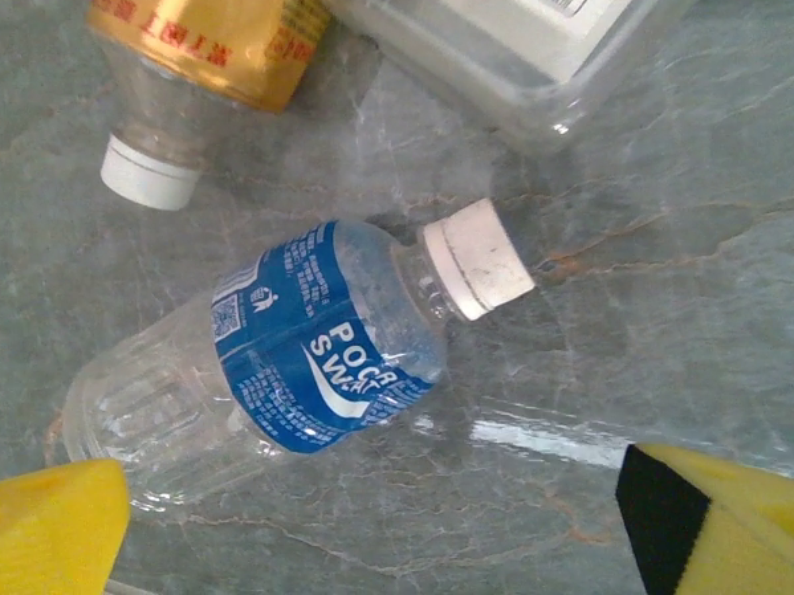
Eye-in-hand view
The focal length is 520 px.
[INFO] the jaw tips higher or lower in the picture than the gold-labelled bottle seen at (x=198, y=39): lower
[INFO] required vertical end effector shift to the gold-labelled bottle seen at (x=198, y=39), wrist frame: up by 6.9cm
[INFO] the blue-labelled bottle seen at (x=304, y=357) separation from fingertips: 5.4cm
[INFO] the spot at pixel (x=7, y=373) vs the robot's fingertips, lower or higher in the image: higher
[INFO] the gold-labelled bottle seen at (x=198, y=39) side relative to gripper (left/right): left
